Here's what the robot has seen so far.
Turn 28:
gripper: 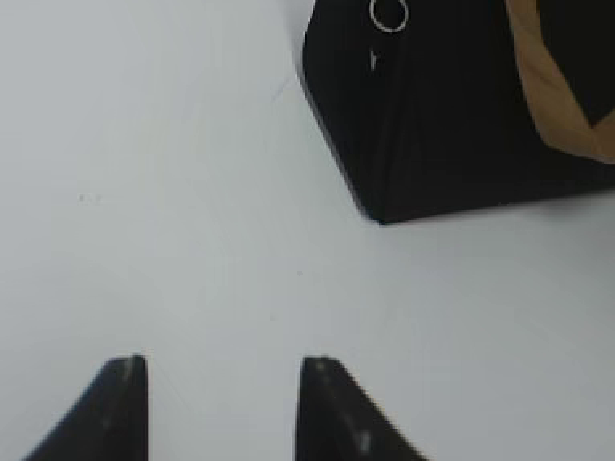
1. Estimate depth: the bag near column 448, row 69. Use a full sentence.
The camera is separated from the bag near column 448, row 69 by 37.3 cm.
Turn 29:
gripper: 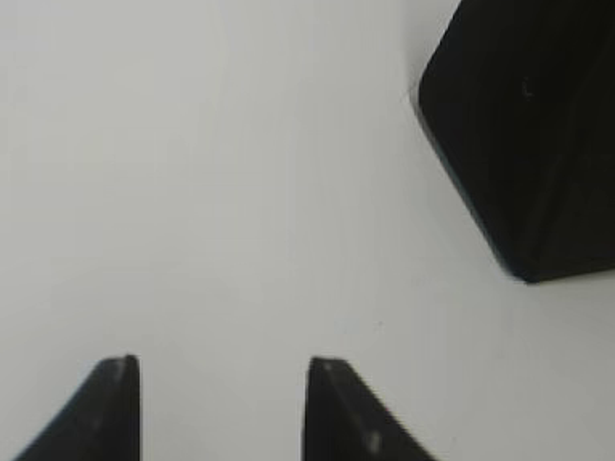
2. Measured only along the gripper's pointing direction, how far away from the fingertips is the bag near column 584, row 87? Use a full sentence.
Counting only the direction the gripper points, the bag near column 584, row 87 is ahead of the jaw tips by 24.8 cm.
